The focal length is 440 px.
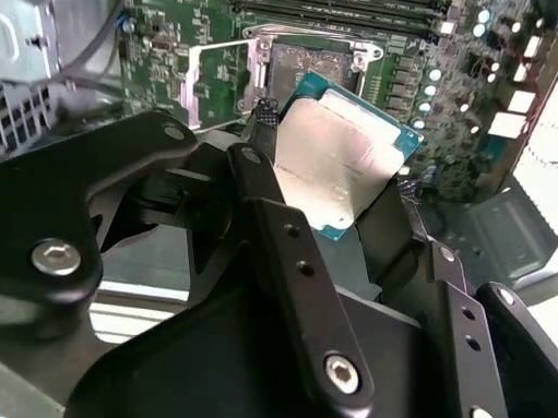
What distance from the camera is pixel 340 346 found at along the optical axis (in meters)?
0.066

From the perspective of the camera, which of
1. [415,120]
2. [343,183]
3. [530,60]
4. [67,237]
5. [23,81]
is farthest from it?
[415,120]

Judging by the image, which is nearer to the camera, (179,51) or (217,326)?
(217,326)

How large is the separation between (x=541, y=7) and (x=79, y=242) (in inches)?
13.08

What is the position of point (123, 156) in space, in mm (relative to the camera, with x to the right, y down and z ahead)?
(-32, -11, 89)

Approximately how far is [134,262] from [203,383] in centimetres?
22.6

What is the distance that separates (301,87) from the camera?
13.3cm

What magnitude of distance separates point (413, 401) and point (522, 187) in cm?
28.1

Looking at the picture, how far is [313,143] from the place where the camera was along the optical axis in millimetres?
139

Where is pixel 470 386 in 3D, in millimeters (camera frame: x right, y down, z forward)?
(32, 30, 72)

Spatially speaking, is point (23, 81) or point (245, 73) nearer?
point (23, 81)

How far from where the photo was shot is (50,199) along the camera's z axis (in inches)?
2.85

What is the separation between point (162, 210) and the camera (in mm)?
103

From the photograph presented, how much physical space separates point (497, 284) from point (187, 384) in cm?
9.0

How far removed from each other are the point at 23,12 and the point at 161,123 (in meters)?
0.189

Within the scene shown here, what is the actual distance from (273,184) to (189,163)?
0.070 ft

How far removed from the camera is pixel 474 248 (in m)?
0.308

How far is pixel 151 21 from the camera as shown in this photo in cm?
30.8

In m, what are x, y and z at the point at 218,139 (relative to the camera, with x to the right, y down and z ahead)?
(-0.017, -0.020, 0.123)

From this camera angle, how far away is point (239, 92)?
1.101ft

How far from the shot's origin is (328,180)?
14.7cm

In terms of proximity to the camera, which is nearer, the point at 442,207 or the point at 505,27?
the point at 505,27

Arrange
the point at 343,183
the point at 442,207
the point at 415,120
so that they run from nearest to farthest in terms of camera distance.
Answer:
1. the point at 343,183
2. the point at 415,120
3. the point at 442,207
